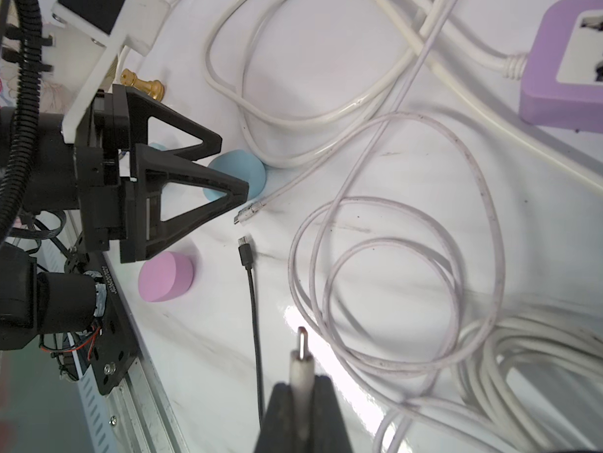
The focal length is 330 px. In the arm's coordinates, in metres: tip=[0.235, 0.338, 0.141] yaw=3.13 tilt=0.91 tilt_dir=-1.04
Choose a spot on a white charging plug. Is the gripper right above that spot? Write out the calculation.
White charging plug: at (299, 362)
Spot straight below the gripper: (401, 365)
Offset right in the picture ≈ 0.010 m (measured in the arm's xy plane; from this camera angle, the point appears left of the landing spot)
Offset up in the picture ≈ 0.012 m
Picture right, in the arm's axes = (cos(yaw), sin(yaw)) = (cos(3.13), sin(3.13)) = (-1.000, 0.012)
Picture up, in the arm's axes = (-sin(yaw), cos(yaw)) = (-0.012, -1.000)
Move = offset right × picture right + offset up × picture up = 0.010 × (-1.000, 0.012) + 0.012 × (-0.012, -1.000) = (-0.010, -0.012) m
Goal = tip + move = (0.235, 0.338) + (-0.010, -0.012) = (0.225, 0.326) m
Length of the move = √((-0.010)² + (-0.012)²) = 0.016 m
Lined up (within 0.02 m)? 0.016 < 0.02, so yes
